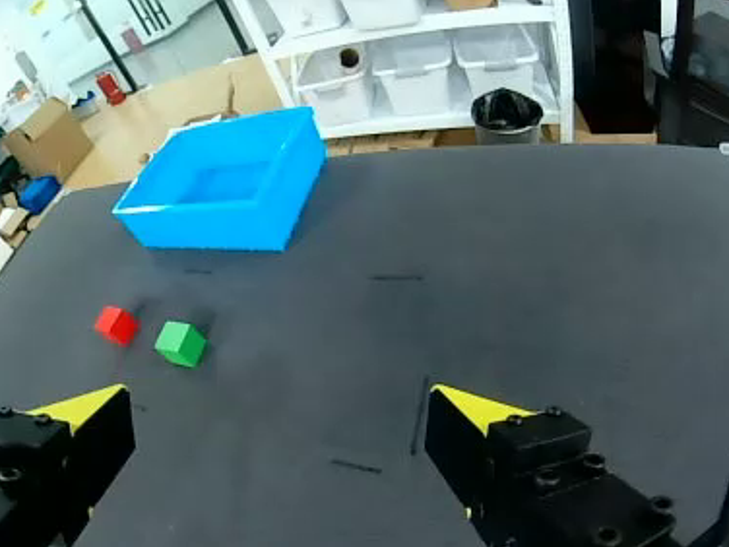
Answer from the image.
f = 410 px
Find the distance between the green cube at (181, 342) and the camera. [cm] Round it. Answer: 33
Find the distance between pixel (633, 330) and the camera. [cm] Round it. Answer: 25
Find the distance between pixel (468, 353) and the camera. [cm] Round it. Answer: 29
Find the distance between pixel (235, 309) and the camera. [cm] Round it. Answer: 38
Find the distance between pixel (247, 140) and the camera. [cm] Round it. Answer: 50
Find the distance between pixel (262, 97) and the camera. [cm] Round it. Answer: 226
